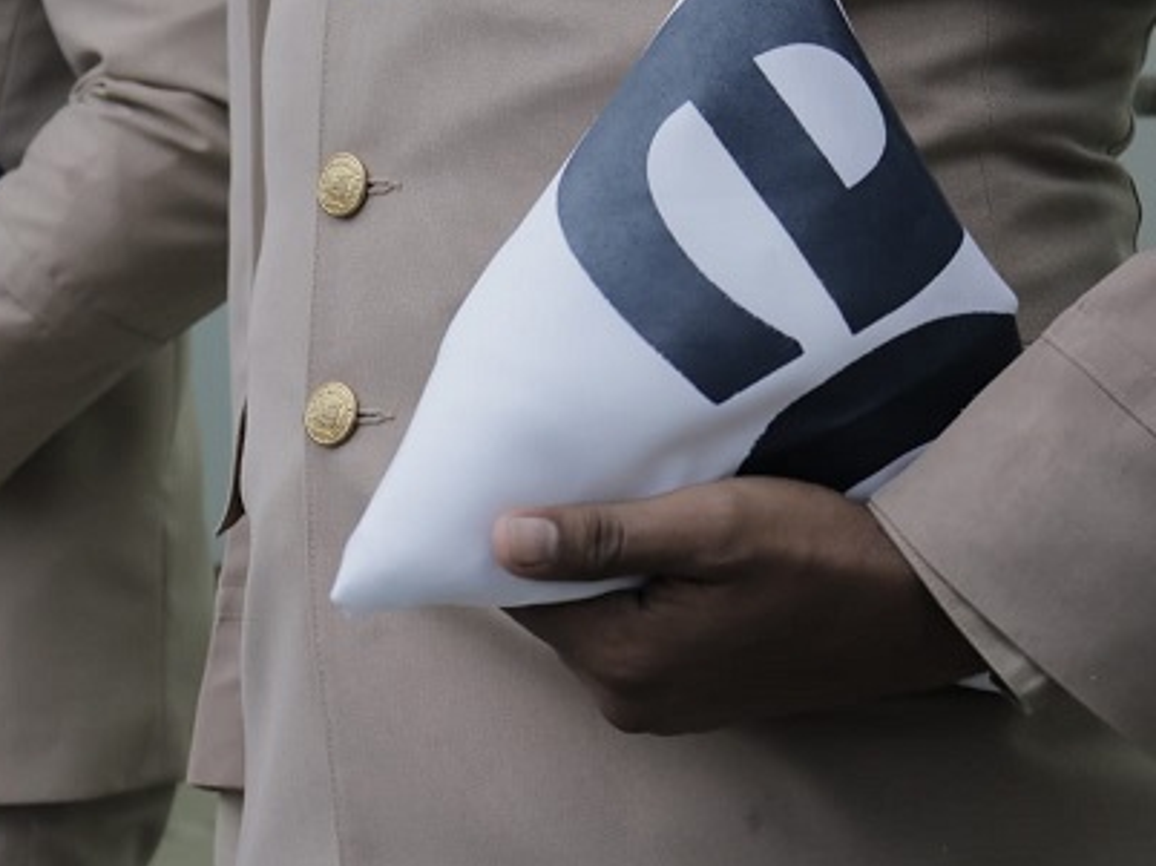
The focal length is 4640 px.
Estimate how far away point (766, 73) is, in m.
1.848
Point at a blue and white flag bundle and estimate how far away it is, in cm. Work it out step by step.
Location: (700, 294)
Opposite edges: (360, 611), (884, 99)
Size in the image = √((884 − 360)² + (611 − 99)²) = 733 px
Real size ≈ 29.0 cm
Distance = focal length × real size ÷ size in the image = 4640 × 29.0 ÷ 733 = 183.6 cm
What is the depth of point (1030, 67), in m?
2.011
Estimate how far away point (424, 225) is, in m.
2.066
